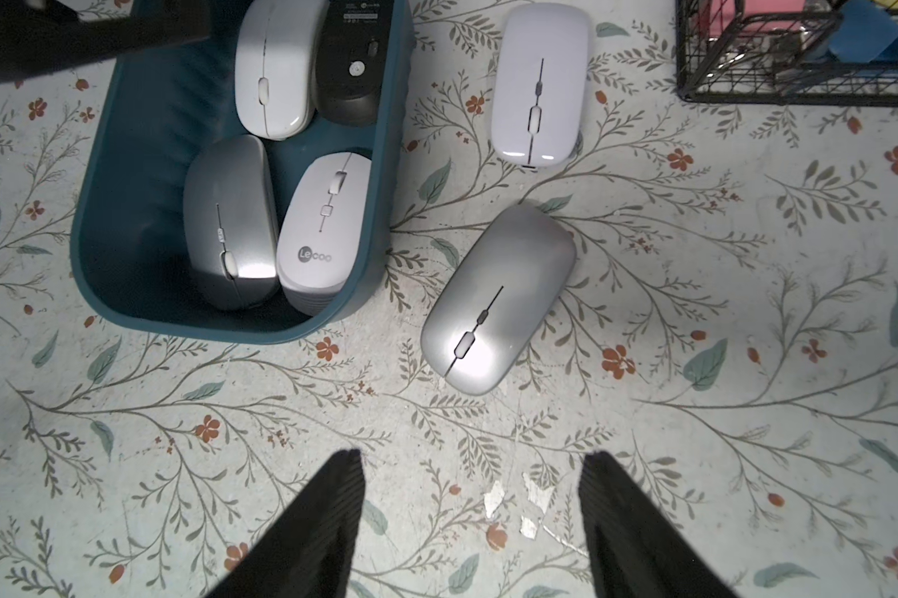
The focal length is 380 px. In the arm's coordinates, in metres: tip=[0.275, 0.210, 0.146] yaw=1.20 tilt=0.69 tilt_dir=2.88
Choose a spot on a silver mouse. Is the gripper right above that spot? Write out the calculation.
Silver mouse: at (498, 297)
Spot straight below the gripper: (500, 399)
Error right in the image ≈ 0.001 m
Error up in the image ≈ 0.054 m
Image right, in the arm's axes = (cos(yaw), sin(yaw)) = (cos(1.20), sin(1.20)) = (0.362, 0.932)
Image up, in the arm's axes = (-sin(yaw), cos(yaw)) = (-0.932, 0.362)
Move = error right × image right + error up × image up = 0.001 × (0.362, 0.932) + 0.054 × (-0.932, 0.362) = (-0.050, 0.020) m
Goal = tip + move = (0.275, 0.210) + (-0.050, 0.020) = (0.225, 0.230) m
Distance to move = √((-0.050)² + 0.020²) = 0.054 m
Lined up (within 0.02 m)? 0.054 ≥ 0.02, so no
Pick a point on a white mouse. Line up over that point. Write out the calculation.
White mouse: at (539, 83)
Spot straight below the gripper: (500, 399)
Error right in the image ≈ 0.027 m
Error up in the image ≈ 0.179 m
Image right, in the arm's axes = (cos(yaw), sin(yaw)) = (cos(1.20), sin(1.20)) = (0.362, 0.932)
Image up, in the arm's axes = (-sin(yaw), cos(yaw)) = (-0.932, 0.362)
Move = error right × image right + error up × image up = 0.027 × (0.362, 0.932) + 0.179 × (-0.932, 0.362) = (-0.157, 0.090) m
Goal = tip + move = (0.275, 0.210) + (-0.157, 0.090) = (0.118, 0.300) m
Distance to move = √((-0.157)² + 0.090²) = 0.181 m
Lined up already (within 0.02 m)? 0.181 ≥ 0.02, so no
